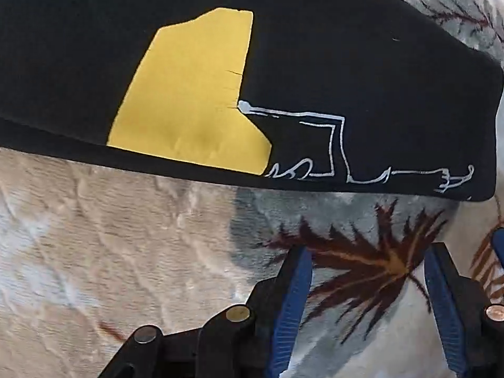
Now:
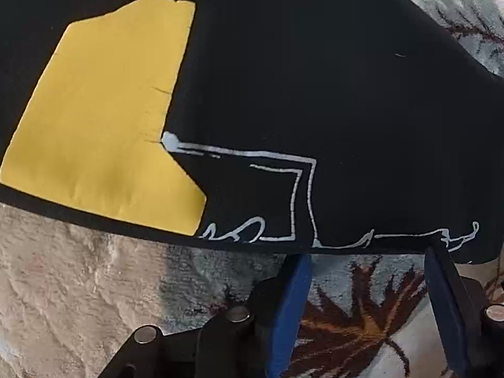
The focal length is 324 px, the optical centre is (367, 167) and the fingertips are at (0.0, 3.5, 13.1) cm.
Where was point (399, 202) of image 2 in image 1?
[405, 149]
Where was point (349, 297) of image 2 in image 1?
[375, 233]
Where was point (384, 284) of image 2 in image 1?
[402, 223]
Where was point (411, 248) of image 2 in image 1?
[421, 187]
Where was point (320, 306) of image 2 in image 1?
[353, 240]
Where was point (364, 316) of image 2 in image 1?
[389, 250]
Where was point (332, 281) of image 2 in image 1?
[362, 219]
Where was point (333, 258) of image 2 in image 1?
[362, 197]
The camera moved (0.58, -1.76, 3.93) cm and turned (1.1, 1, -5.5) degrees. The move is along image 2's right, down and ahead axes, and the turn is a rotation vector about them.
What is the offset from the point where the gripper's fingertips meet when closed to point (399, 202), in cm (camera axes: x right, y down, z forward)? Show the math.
Match in image 1: (405, 149)
Lens distortion: small
Corrected for the turn = (405, 149) rotated by (-1.1, -1, 5.5) degrees = (401, 159)
Shift in y = 159 - 202 = -43 px
Pixels from centre = 159 - 167 = -8 px
Depth = (focal length * move down - pixels from centre * move ahead) / shift = (324 * (-1.76) - (-8) * 3.93) / (-43) = (-570.24 - (-31.44)) / (-43) = -538.8 / (-43) = 12.5 cm
Right of the camera = (x - centre x) * depth / focal length = (399 - 367) * 12.5 / 324 = 1.2 cm
Down from the camera = (y - centre y) * depth / focal length = (202 - 167) * 12.5 / 324 = 1.4 cm
Offset = (right, down, depth) - fingertips = (1.2, 1.4, 12.5) - (0.0, 3.5, 13.1) = (1.2, -2.1, -0.6) cm
Between the fingers? no
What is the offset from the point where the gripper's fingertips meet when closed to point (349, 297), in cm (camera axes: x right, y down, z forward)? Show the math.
Match in image 1: (375, 233)
Lens distortion: too large to triangulate
Depth by eye: about 13.3 cm
Right of the camera: about -0.8 cm
Down from the camera: about 5.7 cm
Offset = (right, down, depth) - fingertips = (-0.8, 5.7, 13.3) - (0.0, 3.5, 13.1) = (-0.8, 2.2, 0.2) cm
Between the fingers? no
